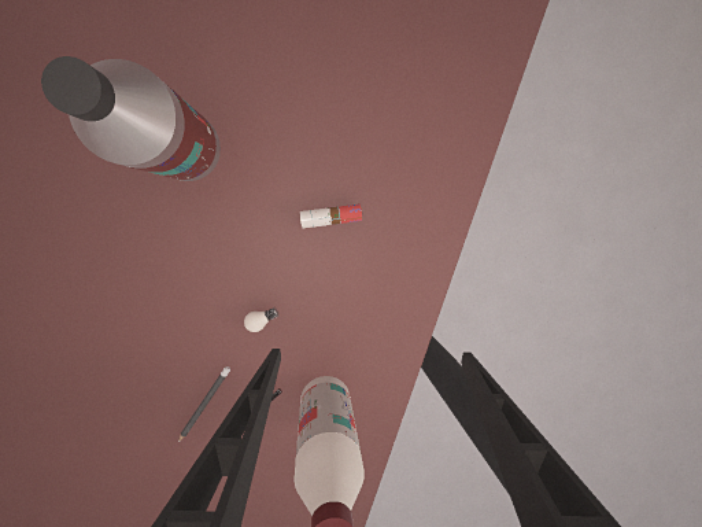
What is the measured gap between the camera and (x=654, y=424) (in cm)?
145.4

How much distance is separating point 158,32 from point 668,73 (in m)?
1.72

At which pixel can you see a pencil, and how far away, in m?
[204,402], 0.369 m

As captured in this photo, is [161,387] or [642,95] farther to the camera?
[642,95]

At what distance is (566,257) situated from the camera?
129.1 cm

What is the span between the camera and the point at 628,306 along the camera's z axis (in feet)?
4.44

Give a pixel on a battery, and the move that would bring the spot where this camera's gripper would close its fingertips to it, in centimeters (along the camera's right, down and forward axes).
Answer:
[331,216], offset (-2.9, -8.4, 22.0)

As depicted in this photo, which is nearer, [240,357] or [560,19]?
[240,357]

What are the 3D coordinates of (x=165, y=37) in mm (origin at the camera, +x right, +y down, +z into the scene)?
(-181, -220, 319)

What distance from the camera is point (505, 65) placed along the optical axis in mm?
357

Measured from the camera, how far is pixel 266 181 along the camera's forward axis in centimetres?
34.8

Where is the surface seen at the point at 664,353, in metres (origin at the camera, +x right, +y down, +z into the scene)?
(1.347, 0.386, 1.405)

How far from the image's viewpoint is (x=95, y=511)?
381mm

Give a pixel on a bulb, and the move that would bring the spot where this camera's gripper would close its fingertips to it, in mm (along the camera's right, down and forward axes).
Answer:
(259, 319), offset (-105, 25, 226)

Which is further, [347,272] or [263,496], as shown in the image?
[263,496]

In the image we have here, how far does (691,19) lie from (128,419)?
6.672 ft

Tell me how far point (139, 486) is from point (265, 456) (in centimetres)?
14.8

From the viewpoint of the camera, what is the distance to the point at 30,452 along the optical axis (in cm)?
36.3

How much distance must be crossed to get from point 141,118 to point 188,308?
0.21 metres

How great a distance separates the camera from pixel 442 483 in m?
1.38

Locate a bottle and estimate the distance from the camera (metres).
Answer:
(328, 453), 0.265 metres
